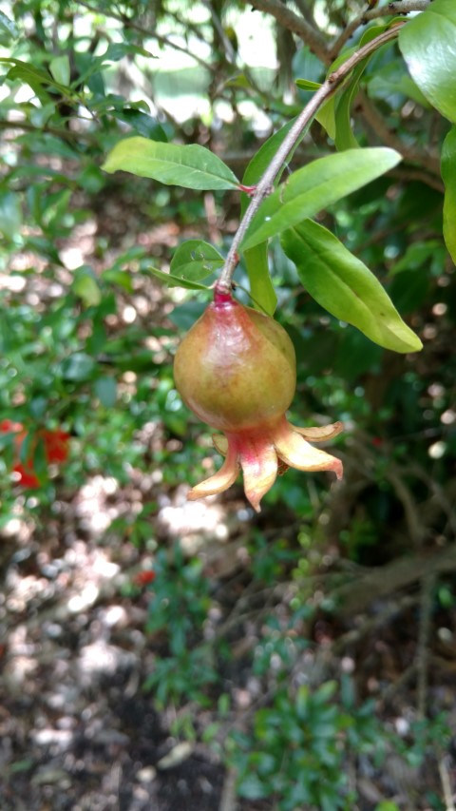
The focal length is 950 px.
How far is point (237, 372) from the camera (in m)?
0.342
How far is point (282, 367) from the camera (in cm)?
35.1
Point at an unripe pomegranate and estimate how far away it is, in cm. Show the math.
Location: (246, 396)
Opposite edges: (216, 288), (275, 478)
Size in pixels = √((275 − 216)² + (478 − 288)²) = 199 px
True size ≈ 7.3 cm
Depth = focal length × true size / size in pixels = 950 × 7.3 / 199 = 34.8 cm
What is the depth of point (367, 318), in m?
0.332
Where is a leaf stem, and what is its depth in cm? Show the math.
Location: (291, 144)
Opposite edges: (217, 287), (397, 25)
Size in pixels = √((397 − 217)² + (287 − 25)²) = 318 px
True size ≈ 10.8 cm
Depth = focal length × true size / size in pixels = 950 × 10.8 / 318 = 32.3 cm
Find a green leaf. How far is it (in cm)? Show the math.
Location: (317, 190)
Opposite edges: (241, 245), (388, 148)
Size in pixels = √((388 − 241)² + (245 − 148)²) = 176 px
True size ≈ 5.6 cm
Depth = focal length × true size / size in pixels = 950 × 5.6 / 176 = 30.2 cm
